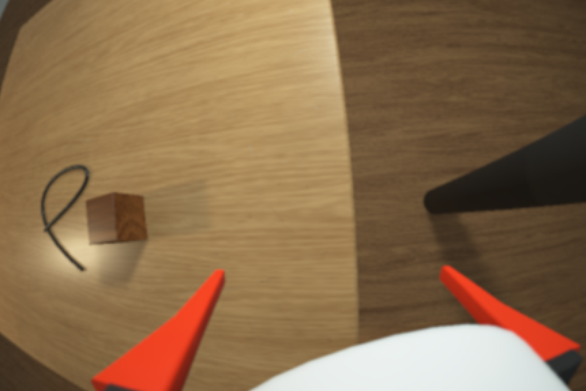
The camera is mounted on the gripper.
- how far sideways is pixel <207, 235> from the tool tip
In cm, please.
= left 9.1
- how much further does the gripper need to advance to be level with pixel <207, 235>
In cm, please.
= 12.9
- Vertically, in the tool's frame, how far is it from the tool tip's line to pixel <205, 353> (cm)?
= down 14.0
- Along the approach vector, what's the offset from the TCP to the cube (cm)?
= 11.0
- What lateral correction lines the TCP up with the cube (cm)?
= left 16.9
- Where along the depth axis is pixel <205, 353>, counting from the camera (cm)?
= 23.4
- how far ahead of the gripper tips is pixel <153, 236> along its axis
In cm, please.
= 14.1
